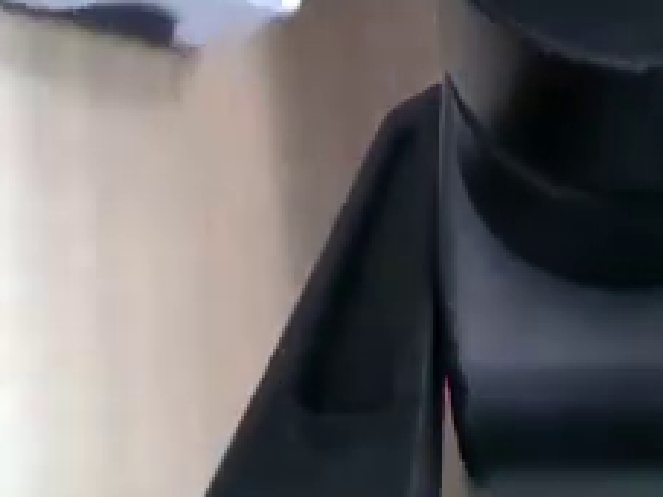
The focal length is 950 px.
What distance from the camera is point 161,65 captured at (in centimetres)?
44.5

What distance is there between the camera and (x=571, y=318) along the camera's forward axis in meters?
0.08

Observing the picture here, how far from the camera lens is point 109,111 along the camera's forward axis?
41.8cm

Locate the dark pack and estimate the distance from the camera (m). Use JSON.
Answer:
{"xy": [647, 30], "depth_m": 0.058}

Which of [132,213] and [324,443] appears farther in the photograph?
[132,213]

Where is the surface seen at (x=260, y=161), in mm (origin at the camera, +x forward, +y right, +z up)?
(480, -33, 44)

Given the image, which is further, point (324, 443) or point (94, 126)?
point (94, 126)

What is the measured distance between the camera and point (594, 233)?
2.95 inches

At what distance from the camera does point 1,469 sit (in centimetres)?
35.4

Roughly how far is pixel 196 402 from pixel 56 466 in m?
0.07

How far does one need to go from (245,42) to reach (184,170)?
0.09 metres

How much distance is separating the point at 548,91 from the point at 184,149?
0.39 metres

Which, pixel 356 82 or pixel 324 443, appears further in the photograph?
pixel 356 82

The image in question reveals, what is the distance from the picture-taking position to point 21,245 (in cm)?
37.7

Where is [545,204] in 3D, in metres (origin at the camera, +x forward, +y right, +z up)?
(0.075, 0.017, 0.004)

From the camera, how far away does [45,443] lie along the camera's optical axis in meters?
0.37

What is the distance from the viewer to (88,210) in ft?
1.31

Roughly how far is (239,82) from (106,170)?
0.10m
